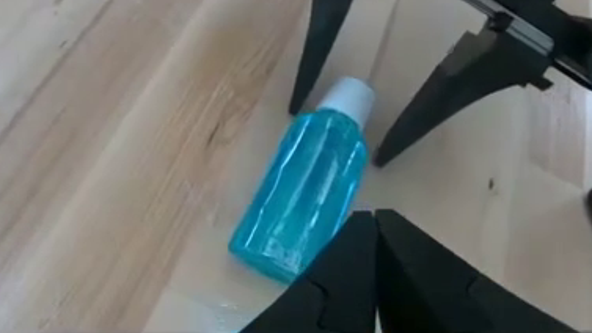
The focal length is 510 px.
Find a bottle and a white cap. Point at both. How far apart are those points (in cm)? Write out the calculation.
Bottle: pixel (299, 211), depth: about 18.9 cm
White cap: pixel (350, 96), depth: about 22.0 cm
Gap in the image plane: about 4.9 cm
Depth gap = 22.0 - 18.9 = 3.1 cm
Straight-line distance = sqrt(gap in the image plane^2 + depth gap^2) = sqrt(4.9^2 + 3.1^2) = 5.8 cm
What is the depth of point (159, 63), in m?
0.218
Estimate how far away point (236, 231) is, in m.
0.186
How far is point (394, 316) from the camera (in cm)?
8.4
